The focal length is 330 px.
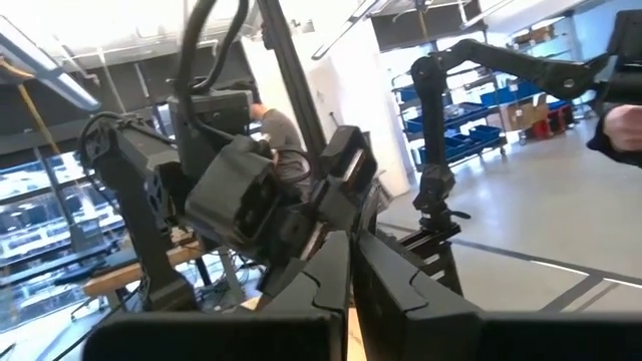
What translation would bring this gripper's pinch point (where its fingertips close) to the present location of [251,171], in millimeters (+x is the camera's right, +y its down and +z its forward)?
(-53, -26, 85)

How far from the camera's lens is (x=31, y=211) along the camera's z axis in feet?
11.95

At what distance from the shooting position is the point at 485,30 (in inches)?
191.15

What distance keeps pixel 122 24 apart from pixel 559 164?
17.081 feet

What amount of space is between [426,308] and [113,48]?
4746mm

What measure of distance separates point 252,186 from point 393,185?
433.4 centimetres

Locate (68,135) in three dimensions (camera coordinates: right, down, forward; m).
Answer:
(-3.003, -0.566, 3.792)

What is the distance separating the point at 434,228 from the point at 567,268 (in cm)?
164.6

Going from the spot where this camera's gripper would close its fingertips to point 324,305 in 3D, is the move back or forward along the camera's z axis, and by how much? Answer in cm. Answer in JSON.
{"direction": "back", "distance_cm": 5.2}

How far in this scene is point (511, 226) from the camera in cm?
267.4

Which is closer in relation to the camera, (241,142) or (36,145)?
(241,142)

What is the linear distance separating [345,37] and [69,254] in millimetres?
4285

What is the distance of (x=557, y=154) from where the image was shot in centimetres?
429.6

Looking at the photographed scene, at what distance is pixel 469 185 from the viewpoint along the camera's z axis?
420.3cm

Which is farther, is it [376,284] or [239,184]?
[239,184]

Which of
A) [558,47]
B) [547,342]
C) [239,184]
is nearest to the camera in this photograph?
[547,342]

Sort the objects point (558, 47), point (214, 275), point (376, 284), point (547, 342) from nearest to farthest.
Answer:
point (547, 342) < point (376, 284) < point (214, 275) < point (558, 47)

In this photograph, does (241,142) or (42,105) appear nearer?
(241,142)

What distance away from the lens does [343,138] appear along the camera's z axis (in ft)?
0.79

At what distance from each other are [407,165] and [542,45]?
274.0 cm

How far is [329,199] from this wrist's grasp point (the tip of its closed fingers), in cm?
11.4

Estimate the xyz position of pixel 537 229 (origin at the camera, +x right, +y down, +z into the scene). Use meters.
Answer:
(1.639, 0.347, 2.465)

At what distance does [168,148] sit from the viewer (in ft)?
1.23

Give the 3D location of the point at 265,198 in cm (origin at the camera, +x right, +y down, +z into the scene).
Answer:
(-3.8, 0.9, 21.2)

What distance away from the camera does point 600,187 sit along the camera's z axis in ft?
9.34

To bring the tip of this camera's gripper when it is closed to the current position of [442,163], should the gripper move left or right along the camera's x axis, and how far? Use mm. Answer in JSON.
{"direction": "right", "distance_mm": 265}

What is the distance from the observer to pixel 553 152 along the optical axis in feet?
14.45
